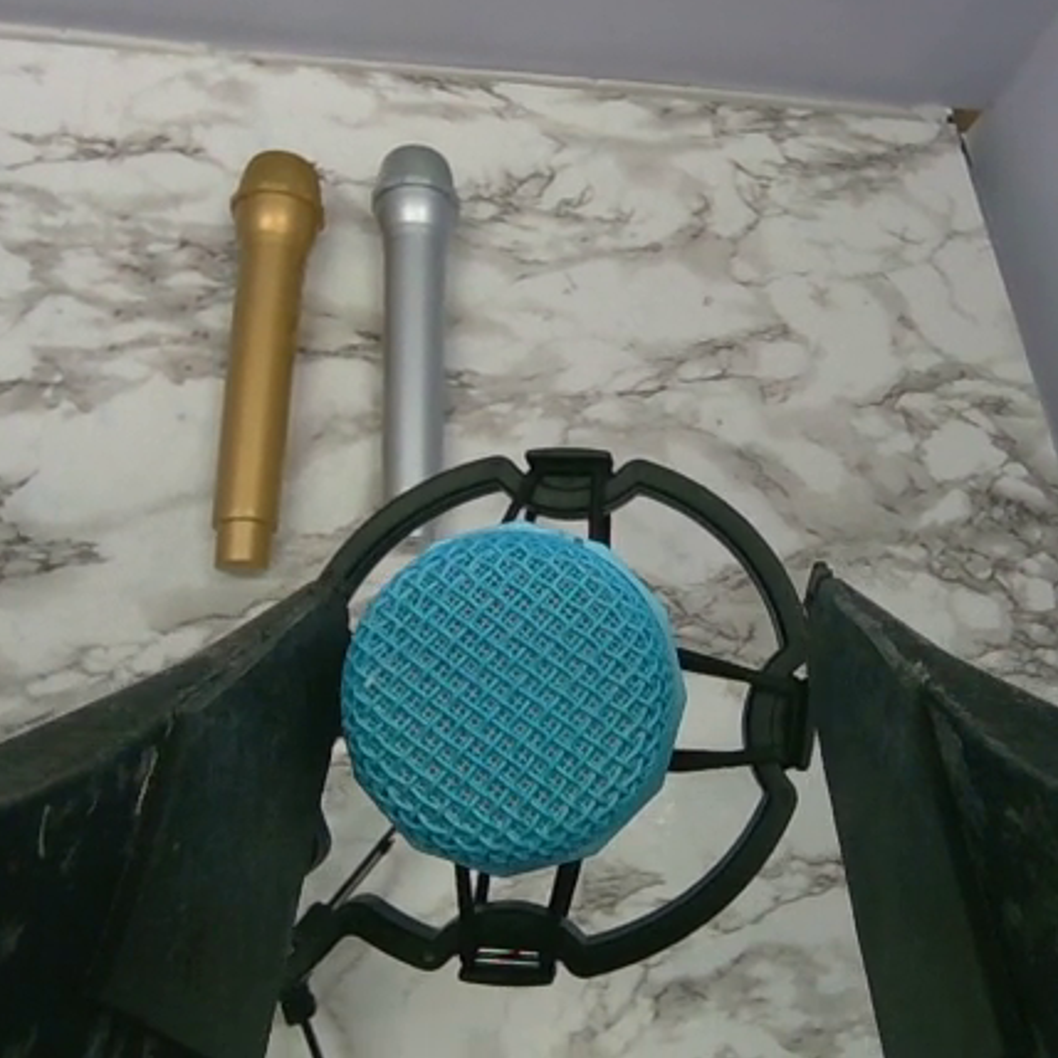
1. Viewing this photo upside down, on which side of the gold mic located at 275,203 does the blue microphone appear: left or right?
Left
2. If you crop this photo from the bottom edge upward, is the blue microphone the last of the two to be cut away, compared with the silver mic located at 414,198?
No
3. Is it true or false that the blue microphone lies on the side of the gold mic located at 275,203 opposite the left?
True
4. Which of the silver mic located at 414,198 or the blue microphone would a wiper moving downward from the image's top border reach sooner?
The silver mic
